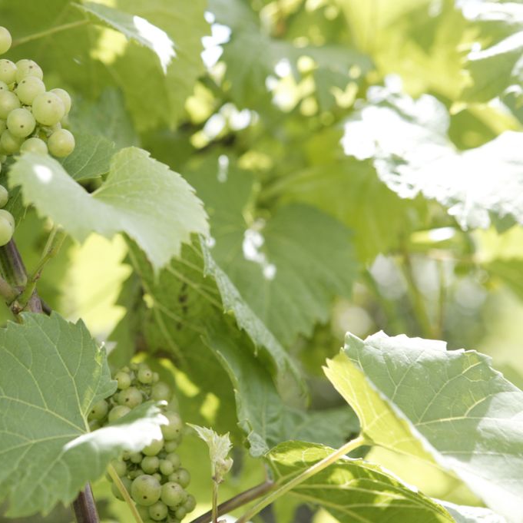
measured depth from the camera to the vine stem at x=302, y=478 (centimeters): 44.2
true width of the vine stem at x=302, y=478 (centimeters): 0.3
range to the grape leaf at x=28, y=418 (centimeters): 43.4
